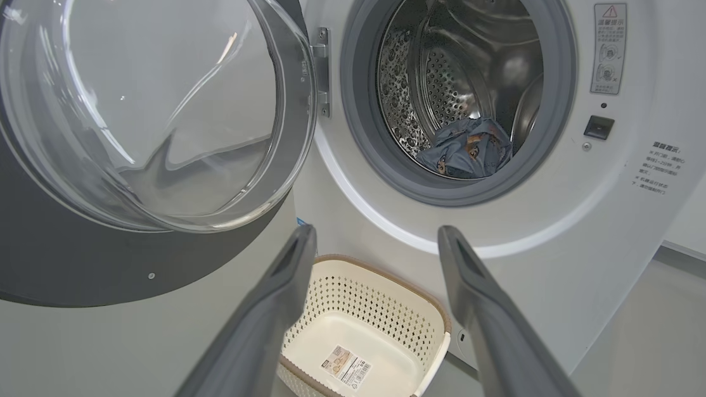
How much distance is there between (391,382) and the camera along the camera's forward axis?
1.725 ft

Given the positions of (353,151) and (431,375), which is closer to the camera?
(431,375)

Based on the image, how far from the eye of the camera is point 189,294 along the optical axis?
718 millimetres

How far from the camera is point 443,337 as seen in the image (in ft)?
1.483

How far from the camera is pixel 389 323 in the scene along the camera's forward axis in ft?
1.942

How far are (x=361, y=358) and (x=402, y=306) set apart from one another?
0.129m

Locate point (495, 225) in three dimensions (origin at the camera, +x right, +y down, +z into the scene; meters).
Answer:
(0.200, 0.037, 0.426)

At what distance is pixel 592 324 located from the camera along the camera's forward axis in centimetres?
36.4

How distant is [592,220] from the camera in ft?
1.082

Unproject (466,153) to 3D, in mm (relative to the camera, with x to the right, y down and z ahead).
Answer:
(199, -79, 546)

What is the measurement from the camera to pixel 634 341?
605 millimetres

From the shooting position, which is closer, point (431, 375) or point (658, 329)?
point (431, 375)

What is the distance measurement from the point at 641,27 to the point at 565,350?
0.390 metres

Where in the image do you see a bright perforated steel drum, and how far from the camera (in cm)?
(447, 73), 85.2 cm

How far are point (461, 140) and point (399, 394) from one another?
1.561 ft

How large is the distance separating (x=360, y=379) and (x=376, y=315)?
12.3 centimetres

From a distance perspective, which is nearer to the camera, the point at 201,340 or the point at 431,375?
the point at 431,375

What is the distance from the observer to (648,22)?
265mm
